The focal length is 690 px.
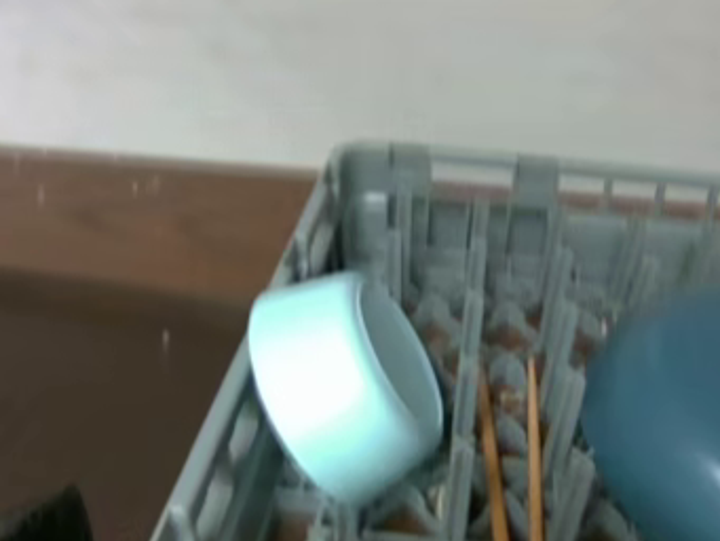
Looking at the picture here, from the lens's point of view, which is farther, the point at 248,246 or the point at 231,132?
the point at 231,132

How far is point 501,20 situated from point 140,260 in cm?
35.7

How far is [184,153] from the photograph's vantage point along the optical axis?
69.9 cm

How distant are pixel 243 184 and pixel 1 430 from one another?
31.1 cm

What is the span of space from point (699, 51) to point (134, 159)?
0.536 m

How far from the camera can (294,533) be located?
0.356 m

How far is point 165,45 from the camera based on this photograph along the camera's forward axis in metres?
0.640

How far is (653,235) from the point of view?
1.628 feet

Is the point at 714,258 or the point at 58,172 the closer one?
the point at 714,258

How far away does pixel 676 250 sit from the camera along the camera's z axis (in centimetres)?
49.6

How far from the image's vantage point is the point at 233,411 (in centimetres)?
31.0

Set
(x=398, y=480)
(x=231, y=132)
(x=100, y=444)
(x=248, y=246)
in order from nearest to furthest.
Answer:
(x=398, y=480) < (x=100, y=444) < (x=248, y=246) < (x=231, y=132)

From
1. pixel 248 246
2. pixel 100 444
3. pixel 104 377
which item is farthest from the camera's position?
pixel 248 246

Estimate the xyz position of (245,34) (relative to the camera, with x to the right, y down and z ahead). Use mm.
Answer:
(-97, -206, 622)

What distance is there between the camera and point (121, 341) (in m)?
0.487

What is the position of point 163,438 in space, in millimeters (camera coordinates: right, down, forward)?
(-113, 99, 417)

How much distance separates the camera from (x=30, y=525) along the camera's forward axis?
79 mm

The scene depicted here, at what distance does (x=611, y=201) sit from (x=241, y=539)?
1.130ft

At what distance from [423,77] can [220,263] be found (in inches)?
9.51

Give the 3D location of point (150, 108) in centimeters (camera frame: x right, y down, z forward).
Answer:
(-19.3, -15.2, 67.8)

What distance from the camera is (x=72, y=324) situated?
0.502m

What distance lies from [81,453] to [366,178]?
0.860 feet
